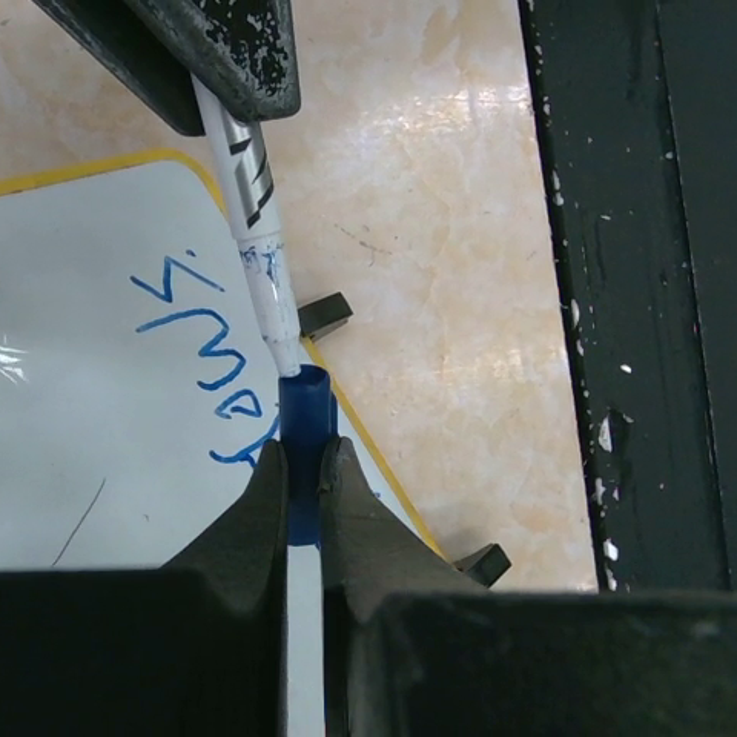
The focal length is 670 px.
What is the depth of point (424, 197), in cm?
33.9
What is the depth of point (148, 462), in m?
0.239
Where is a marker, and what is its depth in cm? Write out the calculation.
Location: (243, 172)
Edge pixels: (228, 113), (292, 376)
Apparent size = √((292 - 228)² + (376 - 113)²) = 271 px
Real size ≈ 5.1 cm
Distance from the camera = focal length × real size / apparent size = 670 × 5.1 / 271 = 12.6 cm
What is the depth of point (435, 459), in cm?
34.5
